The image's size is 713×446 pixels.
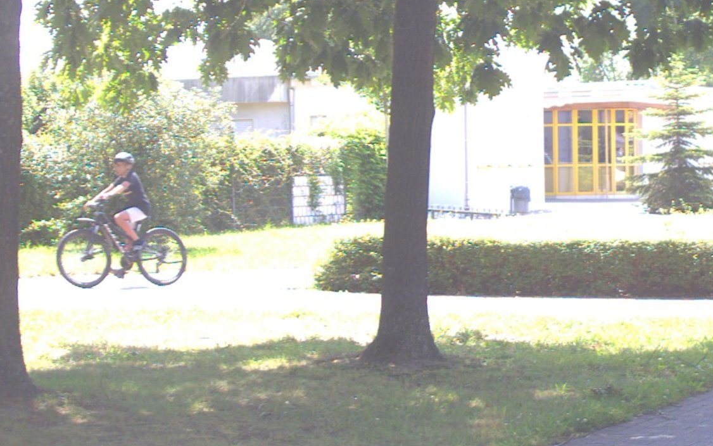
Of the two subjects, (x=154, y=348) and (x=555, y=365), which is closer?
(x=555, y=365)

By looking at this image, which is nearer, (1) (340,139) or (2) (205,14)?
(2) (205,14)

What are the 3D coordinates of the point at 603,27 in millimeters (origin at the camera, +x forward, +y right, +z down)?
(16011, 1824, -1435)

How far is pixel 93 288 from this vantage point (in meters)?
24.2

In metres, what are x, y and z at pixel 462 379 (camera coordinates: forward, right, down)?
(14.81, 0.73, 1.06)

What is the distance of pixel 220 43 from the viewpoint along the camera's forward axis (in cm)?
1863

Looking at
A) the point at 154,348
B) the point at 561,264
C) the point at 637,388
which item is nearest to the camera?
the point at 637,388

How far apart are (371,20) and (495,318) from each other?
486 centimetres

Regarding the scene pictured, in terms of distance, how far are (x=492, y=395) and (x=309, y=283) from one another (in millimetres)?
10911

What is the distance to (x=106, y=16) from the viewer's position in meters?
17.4

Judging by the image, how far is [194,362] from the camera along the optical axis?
16069 mm

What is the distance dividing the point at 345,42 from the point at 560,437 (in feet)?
19.4

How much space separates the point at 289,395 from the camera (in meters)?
14.1

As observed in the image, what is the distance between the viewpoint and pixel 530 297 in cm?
2295

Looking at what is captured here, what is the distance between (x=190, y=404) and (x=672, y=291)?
1103 centimetres

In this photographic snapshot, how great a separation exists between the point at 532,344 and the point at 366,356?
262 cm

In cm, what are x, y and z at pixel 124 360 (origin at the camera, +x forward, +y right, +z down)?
(1626, -173, 102)

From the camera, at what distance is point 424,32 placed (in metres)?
15.7

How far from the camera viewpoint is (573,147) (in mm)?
66218

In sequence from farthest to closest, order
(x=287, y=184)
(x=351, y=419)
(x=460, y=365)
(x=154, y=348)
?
(x=287, y=184), (x=154, y=348), (x=460, y=365), (x=351, y=419)

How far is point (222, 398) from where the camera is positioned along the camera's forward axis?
13914 mm

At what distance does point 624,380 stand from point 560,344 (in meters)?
2.90

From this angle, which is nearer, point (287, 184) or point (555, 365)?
point (555, 365)
